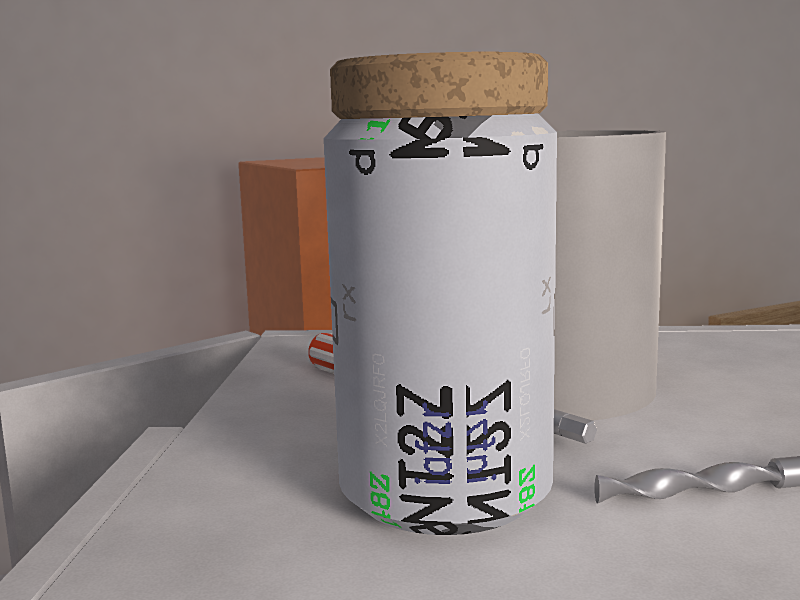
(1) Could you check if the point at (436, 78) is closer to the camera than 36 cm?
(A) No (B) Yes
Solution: B
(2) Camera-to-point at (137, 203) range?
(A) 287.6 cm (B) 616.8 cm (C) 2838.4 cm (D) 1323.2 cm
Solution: A
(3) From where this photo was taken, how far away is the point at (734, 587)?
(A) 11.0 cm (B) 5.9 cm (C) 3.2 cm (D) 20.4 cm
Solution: D
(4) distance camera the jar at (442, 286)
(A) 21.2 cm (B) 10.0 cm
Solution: A
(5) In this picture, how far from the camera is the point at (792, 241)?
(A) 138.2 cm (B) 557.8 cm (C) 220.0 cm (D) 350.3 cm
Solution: D
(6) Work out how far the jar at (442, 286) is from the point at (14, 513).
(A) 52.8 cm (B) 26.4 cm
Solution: B
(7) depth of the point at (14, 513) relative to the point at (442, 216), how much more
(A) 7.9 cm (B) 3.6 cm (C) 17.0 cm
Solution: C
